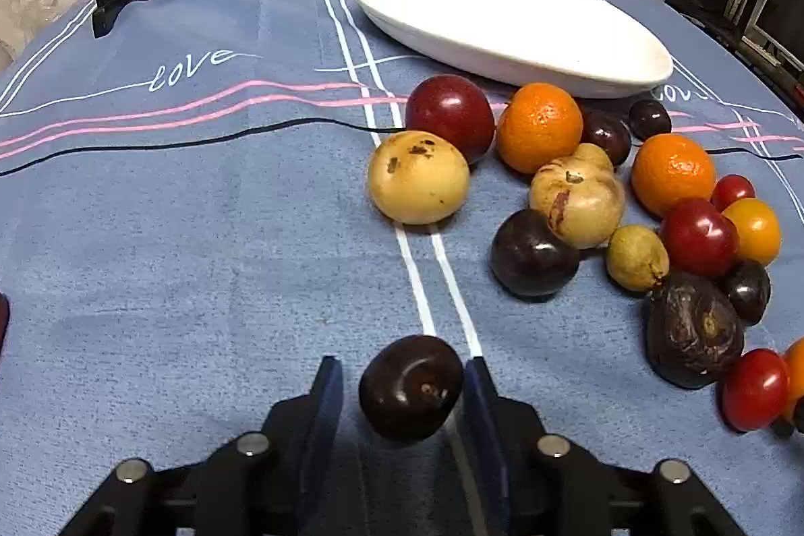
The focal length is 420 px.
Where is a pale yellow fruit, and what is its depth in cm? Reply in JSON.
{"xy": [418, 175], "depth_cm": 14.2}
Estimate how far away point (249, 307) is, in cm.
13.6
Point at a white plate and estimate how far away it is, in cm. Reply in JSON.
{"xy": [493, 20], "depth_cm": 29.5}
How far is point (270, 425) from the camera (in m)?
0.09
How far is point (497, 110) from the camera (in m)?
0.21
